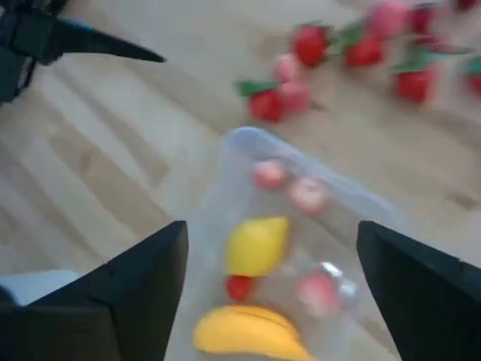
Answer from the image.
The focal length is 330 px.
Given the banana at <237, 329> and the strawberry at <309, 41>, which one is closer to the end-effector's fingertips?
banana
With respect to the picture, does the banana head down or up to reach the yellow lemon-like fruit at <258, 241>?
up
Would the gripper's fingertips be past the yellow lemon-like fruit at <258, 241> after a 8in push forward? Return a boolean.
True
